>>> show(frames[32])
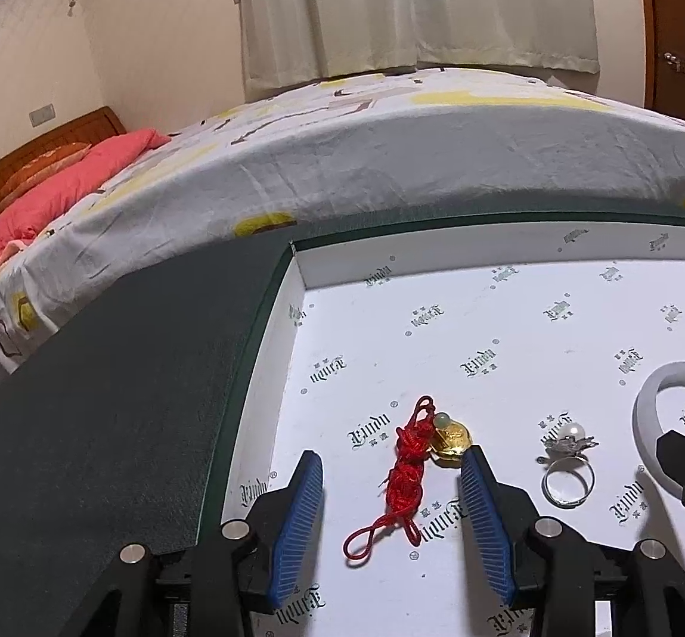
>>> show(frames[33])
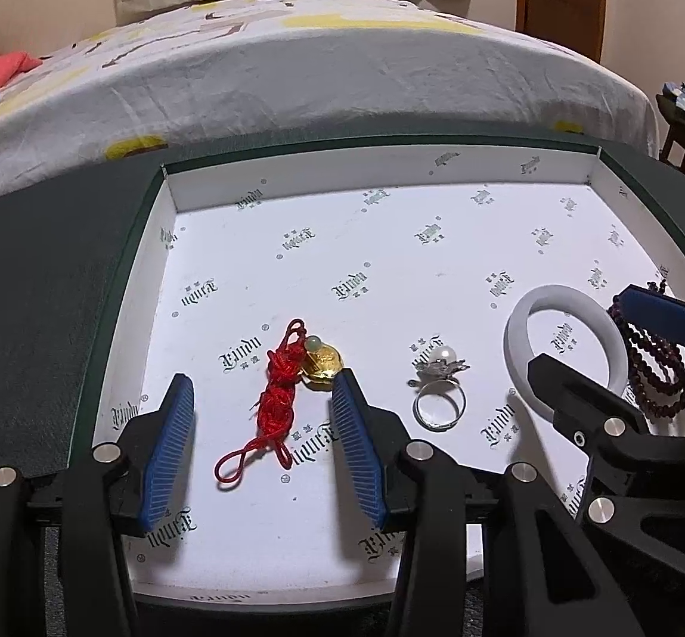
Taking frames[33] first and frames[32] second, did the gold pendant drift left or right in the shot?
right
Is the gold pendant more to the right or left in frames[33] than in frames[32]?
left
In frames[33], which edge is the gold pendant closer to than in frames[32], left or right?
left
